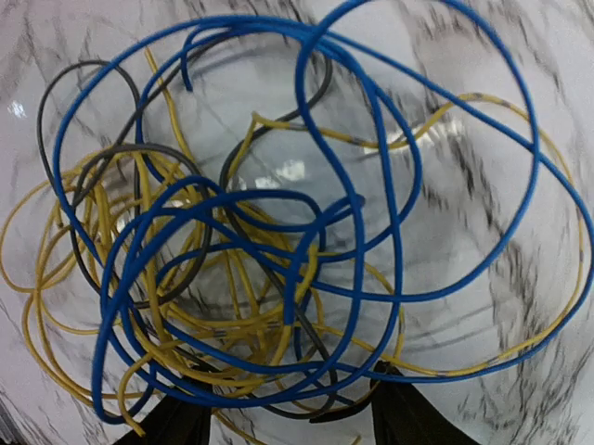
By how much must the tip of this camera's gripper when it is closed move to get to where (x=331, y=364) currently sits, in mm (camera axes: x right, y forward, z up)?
(10, -17, 14)

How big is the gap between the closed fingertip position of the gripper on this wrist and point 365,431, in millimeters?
44

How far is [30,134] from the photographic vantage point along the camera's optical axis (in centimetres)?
10.5

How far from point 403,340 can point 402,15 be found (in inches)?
4.12

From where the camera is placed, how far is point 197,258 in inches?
3.47

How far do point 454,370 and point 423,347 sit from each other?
0.058ft

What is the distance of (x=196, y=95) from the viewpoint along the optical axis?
93mm

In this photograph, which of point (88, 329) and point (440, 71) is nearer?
point (440, 71)

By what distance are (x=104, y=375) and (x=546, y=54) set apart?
22.0cm

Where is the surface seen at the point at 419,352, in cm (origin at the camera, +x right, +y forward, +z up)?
(4.4, 9.7, -4.5)

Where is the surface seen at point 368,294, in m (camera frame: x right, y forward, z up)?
(0.023, 0.089, -0.021)

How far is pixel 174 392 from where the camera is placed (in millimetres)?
69

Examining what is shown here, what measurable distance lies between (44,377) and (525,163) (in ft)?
0.803

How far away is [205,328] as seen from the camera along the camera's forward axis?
0.323 ft

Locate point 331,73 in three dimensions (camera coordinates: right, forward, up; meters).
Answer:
(0.012, 0.087, 0.043)

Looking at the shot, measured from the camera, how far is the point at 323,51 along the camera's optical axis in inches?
3.30

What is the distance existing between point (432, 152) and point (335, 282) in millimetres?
49

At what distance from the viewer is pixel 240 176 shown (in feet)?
0.313

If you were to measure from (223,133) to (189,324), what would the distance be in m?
0.063

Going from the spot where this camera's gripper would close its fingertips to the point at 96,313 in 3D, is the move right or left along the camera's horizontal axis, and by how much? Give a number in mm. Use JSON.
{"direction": "left", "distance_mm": 81}

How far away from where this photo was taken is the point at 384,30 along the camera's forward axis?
0.082 metres

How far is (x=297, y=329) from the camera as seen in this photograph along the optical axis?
0.099 meters

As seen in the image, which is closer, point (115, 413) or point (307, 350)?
point (307, 350)

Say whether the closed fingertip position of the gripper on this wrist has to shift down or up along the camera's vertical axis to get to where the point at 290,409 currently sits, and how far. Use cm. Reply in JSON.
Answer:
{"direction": "down", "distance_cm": 1.9}

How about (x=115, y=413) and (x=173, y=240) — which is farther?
(x=115, y=413)
